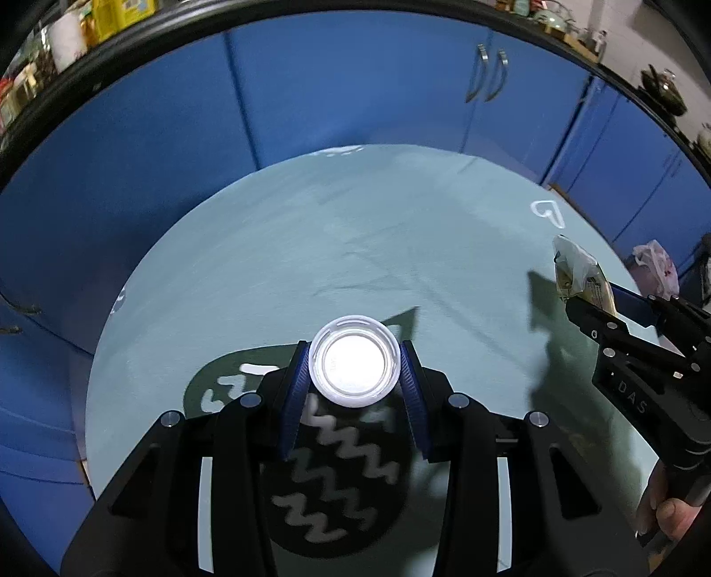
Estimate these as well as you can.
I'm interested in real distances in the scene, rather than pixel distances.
distance the spot at 554,338 to the spot at 405,148: 9.5 inches.
camera range to the spot at 238,156: 9.5 inches.
the spot at 405,148 camera range: 10.9 inches.
deeper object, the spot at 471,401 vs the spot at 554,338: The spot at 554,338.
